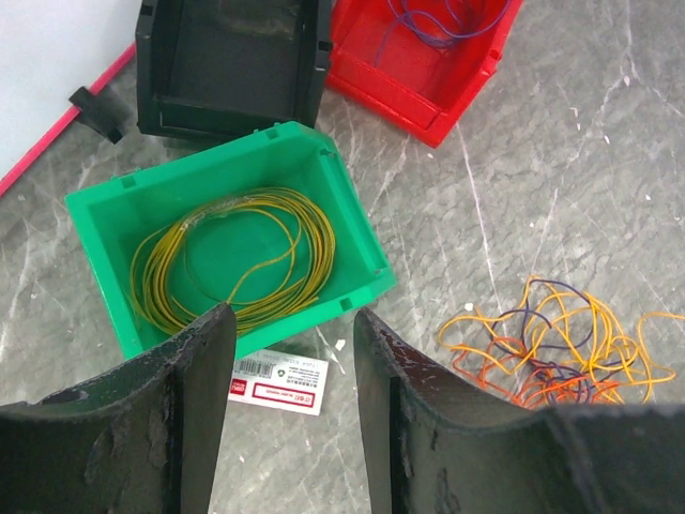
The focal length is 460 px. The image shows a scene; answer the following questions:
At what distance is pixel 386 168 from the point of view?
0.388m

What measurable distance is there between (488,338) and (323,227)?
16.3cm

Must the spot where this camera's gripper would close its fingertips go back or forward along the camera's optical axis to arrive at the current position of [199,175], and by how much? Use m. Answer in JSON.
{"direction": "forward", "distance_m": 0.126}

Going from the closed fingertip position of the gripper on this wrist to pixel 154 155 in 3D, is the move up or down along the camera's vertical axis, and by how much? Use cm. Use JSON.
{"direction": "up", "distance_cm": 9.4}

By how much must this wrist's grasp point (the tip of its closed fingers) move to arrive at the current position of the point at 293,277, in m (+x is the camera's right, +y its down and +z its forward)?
(-0.021, -0.003, 0.195)

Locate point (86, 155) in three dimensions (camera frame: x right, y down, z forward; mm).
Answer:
(-187, -74, 324)

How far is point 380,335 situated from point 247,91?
306mm

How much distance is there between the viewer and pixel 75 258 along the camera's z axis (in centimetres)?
30.9

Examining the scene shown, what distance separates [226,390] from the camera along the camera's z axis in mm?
135

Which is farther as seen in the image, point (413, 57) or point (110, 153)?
point (413, 57)

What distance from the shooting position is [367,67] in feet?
1.150

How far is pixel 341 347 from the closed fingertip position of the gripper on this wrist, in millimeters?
205

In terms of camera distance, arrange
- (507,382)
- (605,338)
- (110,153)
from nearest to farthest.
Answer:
(110,153) → (507,382) → (605,338)

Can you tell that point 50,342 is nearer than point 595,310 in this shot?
Yes

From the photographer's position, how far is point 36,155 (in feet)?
0.947

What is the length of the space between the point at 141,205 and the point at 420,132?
0.216 meters

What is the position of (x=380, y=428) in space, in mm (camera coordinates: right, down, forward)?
(8, 36, 96)

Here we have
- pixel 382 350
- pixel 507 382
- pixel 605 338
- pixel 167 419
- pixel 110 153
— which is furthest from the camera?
pixel 605 338

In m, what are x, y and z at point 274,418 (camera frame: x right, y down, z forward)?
(-0.048, 0.114, 0.324)

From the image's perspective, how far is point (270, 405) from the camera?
310 millimetres

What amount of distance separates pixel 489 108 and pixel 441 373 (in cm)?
38.7

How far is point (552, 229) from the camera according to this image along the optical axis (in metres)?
0.419

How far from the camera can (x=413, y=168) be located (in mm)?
394

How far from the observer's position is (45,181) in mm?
313

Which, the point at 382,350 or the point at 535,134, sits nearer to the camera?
the point at 382,350

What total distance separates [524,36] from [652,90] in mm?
148

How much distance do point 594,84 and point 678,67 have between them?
0.113m
